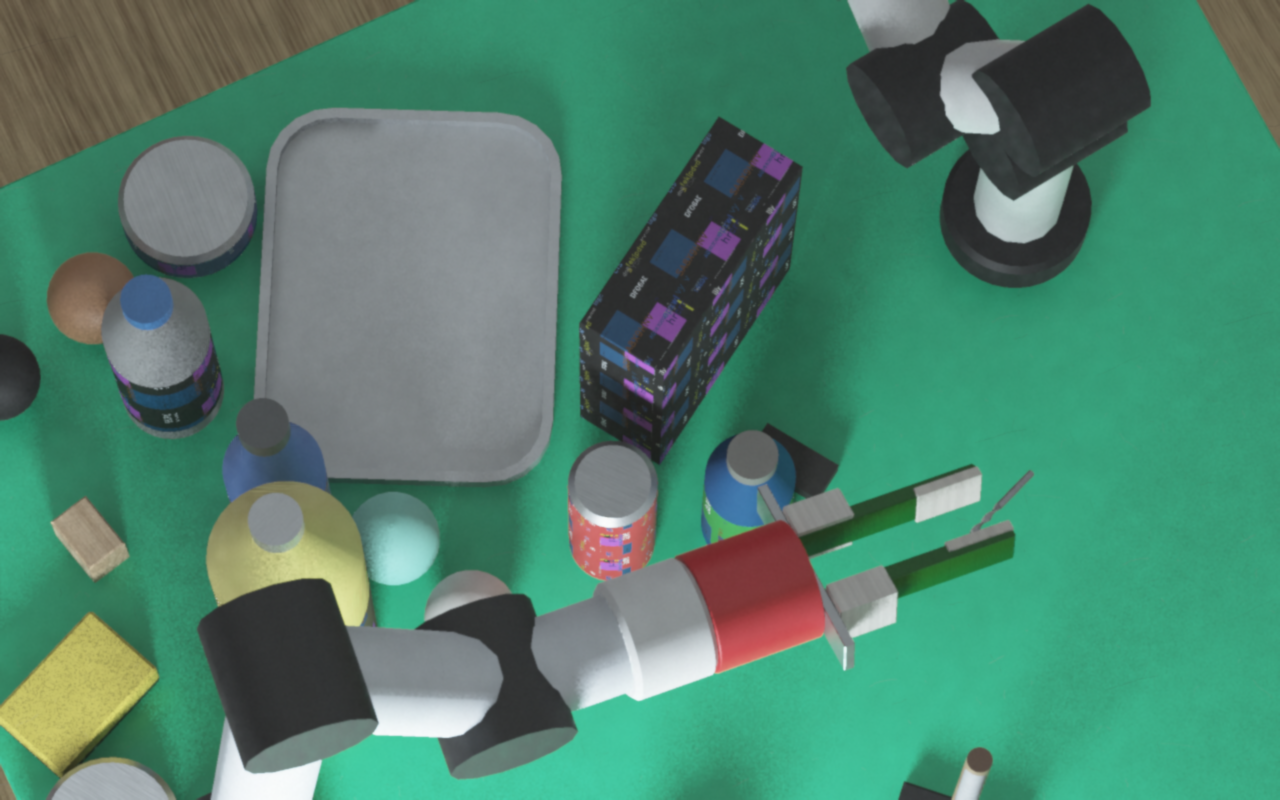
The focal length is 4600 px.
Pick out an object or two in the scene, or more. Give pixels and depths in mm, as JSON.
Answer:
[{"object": "tray", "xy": [412, 293], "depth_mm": 2878}, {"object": "can", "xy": [187, 207], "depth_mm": 2860}]

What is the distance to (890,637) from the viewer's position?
9.253ft

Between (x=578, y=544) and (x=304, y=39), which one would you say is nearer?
(x=578, y=544)

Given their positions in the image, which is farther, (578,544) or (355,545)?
(578,544)

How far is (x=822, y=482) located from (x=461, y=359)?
0.782 feet

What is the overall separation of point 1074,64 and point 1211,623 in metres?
0.40

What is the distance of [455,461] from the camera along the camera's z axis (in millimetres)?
2847

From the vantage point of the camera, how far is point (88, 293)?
282.1 cm

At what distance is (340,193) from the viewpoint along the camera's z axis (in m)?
2.90

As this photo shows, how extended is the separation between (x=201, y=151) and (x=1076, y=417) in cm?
57.0

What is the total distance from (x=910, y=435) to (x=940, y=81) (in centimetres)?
27.8

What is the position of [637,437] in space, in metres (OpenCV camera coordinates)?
(-0.002, 0.023, 2.823)

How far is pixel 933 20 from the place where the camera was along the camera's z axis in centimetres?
268.7

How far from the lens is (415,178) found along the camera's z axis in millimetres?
2901

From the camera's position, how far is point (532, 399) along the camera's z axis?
2.86 meters

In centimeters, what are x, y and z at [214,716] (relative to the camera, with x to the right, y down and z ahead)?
(-25.9, 19.3, 280.2)

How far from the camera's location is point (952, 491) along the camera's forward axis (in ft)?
8.15

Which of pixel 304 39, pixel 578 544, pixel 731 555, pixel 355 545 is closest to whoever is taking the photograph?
pixel 731 555
